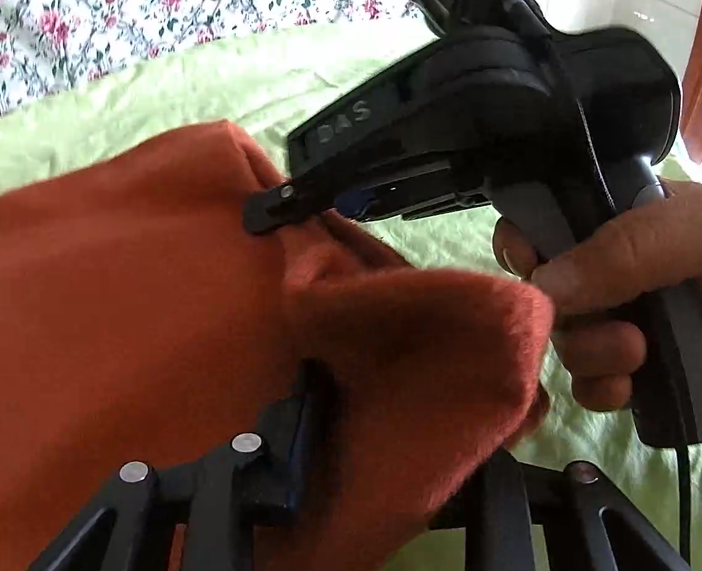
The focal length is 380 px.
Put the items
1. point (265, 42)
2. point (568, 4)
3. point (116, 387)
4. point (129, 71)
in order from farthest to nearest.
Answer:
point (568, 4), point (265, 42), point (129, 71), point (116, 387)

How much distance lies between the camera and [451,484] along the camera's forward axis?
0.069 m

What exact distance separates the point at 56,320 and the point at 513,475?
183mm

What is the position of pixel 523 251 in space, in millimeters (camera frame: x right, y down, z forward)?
(51, -10, 104)

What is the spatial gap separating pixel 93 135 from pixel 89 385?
0.939 ft

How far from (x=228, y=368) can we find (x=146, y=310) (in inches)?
1.78

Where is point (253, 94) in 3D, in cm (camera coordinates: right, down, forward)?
(-9.7, -18.8, 33.4)

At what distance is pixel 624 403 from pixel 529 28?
0.359 feet

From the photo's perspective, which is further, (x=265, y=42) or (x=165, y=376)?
(x=265, y=42)

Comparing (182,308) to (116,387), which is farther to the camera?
(182,308)

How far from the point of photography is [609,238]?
0.245ft

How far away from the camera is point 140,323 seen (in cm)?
13.9

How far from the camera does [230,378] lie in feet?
0.435

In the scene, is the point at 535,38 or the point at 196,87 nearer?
the point at 535,38

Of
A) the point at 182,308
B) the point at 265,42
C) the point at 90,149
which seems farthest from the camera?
the point at 265,42

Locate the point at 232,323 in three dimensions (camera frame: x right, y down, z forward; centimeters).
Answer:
(-4.5, 1.5, 14.1)

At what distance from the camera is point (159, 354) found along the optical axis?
133 millimetres

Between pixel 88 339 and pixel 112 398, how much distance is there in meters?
0.031

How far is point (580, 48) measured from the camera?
0.228ft

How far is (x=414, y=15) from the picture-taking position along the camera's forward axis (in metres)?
0.516

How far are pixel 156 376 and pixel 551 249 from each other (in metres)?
0.141

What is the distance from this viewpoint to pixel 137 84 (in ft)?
1.075

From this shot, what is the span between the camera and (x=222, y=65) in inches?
14.34
